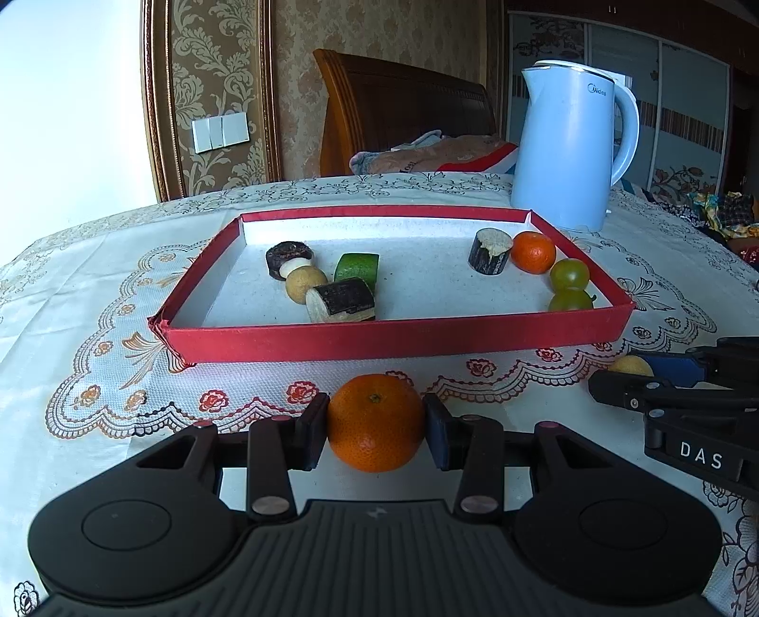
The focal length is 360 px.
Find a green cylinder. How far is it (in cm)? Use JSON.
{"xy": [357, 268], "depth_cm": 25.3}
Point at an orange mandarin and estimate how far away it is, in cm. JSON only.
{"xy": [376, 423], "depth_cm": 12.6}
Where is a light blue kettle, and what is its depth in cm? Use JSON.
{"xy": [569, 152], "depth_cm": 38.0}
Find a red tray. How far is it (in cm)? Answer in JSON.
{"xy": [394, 338], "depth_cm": 20.4}
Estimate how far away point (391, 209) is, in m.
0.354
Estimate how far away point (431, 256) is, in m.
0.328
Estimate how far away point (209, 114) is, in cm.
75.9
